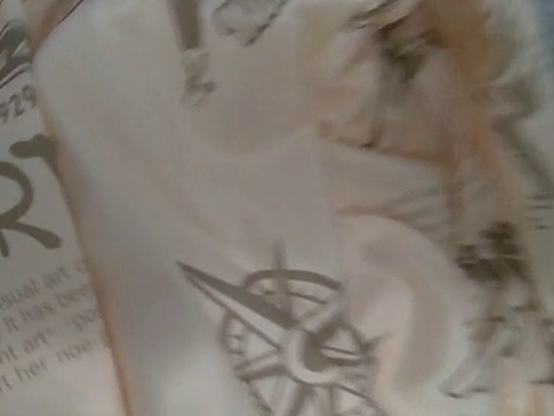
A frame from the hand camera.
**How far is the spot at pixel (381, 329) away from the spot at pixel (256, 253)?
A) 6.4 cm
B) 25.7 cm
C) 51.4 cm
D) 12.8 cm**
A

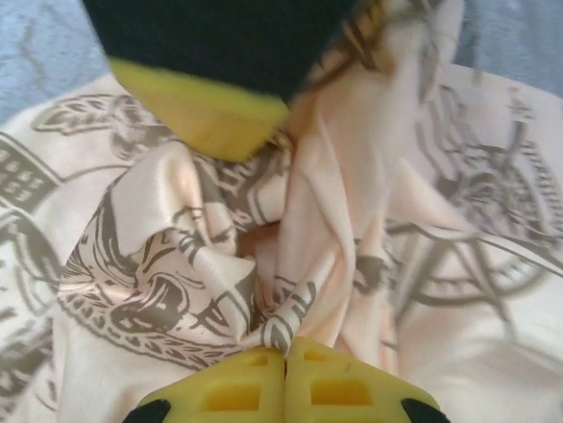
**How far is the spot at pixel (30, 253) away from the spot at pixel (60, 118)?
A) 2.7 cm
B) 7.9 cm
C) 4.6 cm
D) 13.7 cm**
C

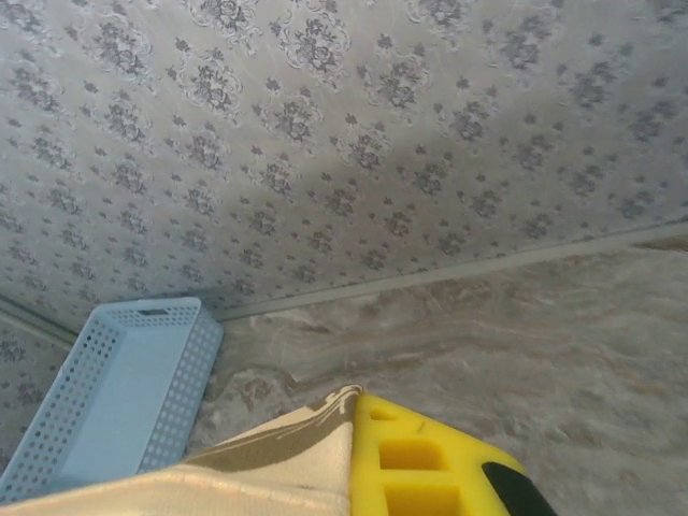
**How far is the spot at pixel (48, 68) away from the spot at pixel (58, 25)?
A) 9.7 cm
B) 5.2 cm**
B

